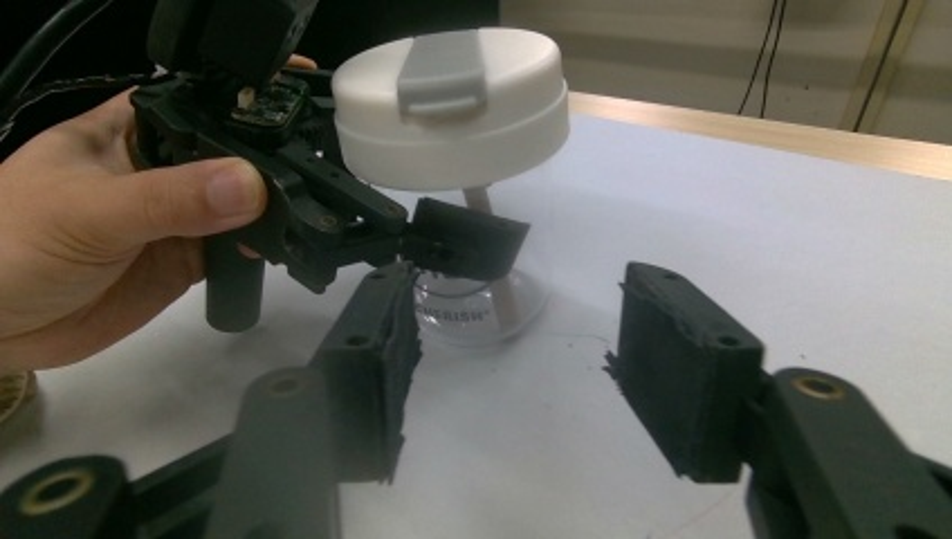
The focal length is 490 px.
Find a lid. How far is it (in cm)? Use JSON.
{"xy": [450, 117], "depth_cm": 13.9}
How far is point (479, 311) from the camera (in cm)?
19.1
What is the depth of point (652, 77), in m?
1.42
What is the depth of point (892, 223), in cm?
24.8
